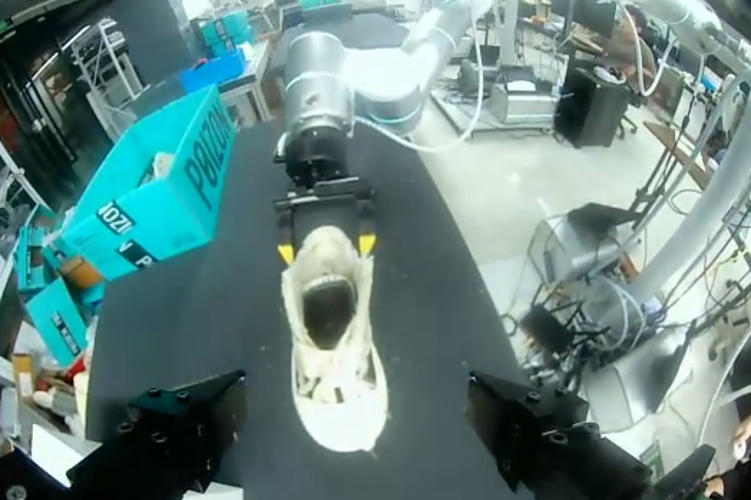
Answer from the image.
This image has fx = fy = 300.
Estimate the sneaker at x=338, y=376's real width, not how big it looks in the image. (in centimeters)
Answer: Approx. 7.5cm.
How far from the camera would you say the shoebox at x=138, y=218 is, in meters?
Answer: Approx. 0.391m.
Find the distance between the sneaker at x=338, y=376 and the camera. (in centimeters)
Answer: Approx. 25.9cm.
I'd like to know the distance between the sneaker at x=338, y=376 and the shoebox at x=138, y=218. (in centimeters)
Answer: Approx. 40.1cm.
